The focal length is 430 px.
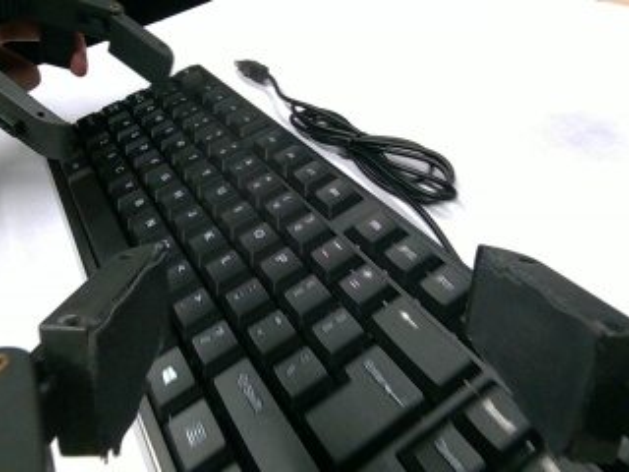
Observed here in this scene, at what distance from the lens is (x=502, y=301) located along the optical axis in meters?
0.086

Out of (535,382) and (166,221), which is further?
(166,221)

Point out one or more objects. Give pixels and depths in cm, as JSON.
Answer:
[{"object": "keyboard", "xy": [252, 225], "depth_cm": 19.4}]

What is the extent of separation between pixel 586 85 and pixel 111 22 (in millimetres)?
279

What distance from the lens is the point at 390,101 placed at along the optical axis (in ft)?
0.932

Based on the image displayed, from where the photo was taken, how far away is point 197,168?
0.228 m

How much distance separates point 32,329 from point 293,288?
0.421ft

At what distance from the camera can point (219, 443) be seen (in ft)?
0.424

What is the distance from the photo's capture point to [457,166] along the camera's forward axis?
23.1cm

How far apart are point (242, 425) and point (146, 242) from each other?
0.334 feet

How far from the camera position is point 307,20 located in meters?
0.390

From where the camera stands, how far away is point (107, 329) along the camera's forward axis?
0.063 m

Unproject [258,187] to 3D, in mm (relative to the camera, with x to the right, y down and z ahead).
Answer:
(-28, -23, 207)

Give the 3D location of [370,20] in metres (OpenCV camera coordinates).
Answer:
(0.047, -0.184, 0.370)

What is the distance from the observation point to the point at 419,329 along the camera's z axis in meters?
0.147

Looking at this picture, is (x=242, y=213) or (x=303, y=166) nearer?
(x=242, y=213)

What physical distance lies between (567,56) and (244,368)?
29.1cm

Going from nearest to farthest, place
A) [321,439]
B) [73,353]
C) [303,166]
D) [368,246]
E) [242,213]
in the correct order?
[73,353], [321,439], [368,246], [242,213], [303,166]
